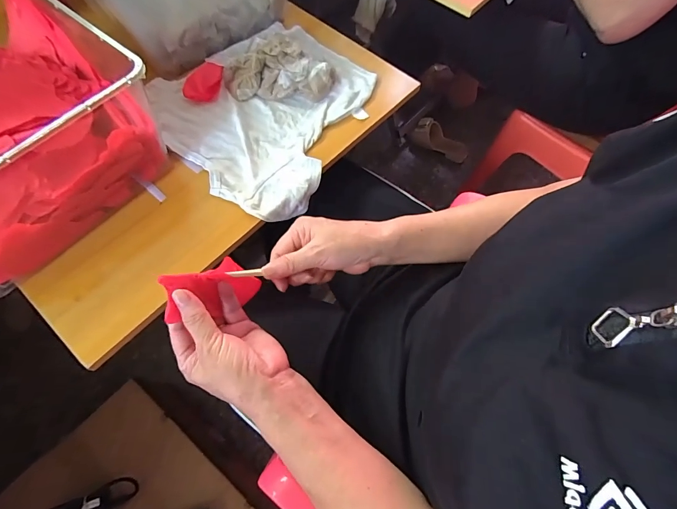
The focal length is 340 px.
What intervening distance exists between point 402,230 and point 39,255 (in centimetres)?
40.5

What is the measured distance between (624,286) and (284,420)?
245 mm

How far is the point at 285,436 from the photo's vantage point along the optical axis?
276mm

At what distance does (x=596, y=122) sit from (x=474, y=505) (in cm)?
81.5

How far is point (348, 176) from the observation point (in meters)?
0.540

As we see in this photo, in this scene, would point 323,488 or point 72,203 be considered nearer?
point 323,488

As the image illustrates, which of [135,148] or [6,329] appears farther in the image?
[6,329]

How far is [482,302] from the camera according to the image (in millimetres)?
238

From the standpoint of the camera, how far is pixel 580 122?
725 millimetres

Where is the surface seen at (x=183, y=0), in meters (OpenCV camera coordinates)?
(-0.222, -0.364, 0.496)

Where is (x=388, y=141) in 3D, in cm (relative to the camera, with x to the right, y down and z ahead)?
(16.5, -37.2, 113.5)

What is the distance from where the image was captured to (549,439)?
0.531ft

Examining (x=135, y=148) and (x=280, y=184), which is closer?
(x=135, y=148)

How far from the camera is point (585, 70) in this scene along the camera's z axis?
0.649m

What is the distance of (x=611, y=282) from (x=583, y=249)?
1.24 inches

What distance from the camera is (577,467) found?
149 mm

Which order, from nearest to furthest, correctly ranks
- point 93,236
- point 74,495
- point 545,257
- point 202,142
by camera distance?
point 545,257, point 93,236, point 202,142, point 74,495

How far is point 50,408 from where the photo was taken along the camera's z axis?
2.688ft

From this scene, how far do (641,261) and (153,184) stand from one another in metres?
0.497

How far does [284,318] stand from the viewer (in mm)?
462

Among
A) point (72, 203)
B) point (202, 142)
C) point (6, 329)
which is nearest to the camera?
point (72, 203)

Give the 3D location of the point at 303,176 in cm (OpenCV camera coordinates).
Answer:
(-4.8, -10.7, 47.0)

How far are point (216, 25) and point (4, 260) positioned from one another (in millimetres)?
422
